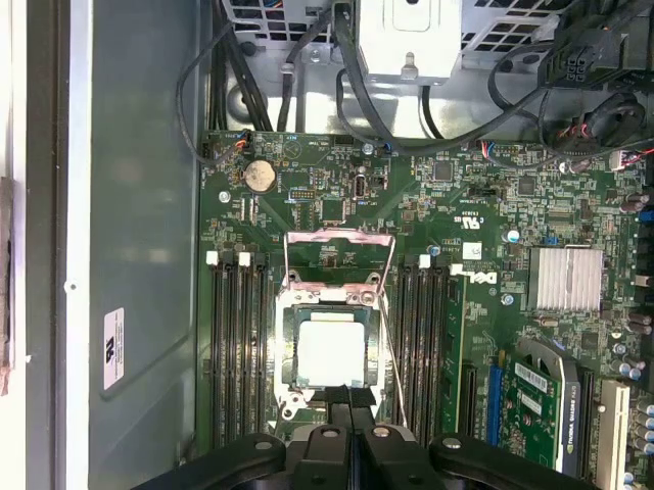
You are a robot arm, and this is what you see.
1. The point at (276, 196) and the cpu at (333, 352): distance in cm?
About 11.2 cm
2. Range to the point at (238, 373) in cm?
About 27.6 cm
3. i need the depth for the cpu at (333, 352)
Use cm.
About 27.1 cm
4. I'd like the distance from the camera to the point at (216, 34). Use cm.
About 25.4 cm
